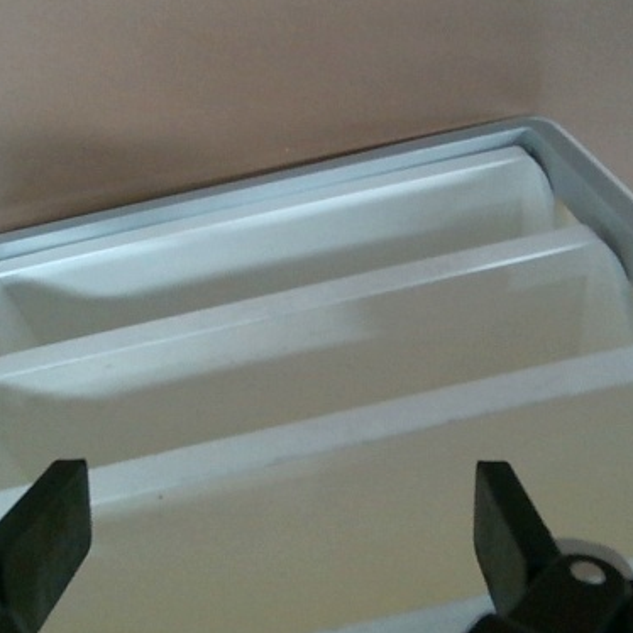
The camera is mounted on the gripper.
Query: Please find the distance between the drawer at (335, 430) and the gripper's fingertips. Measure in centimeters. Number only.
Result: 3.0
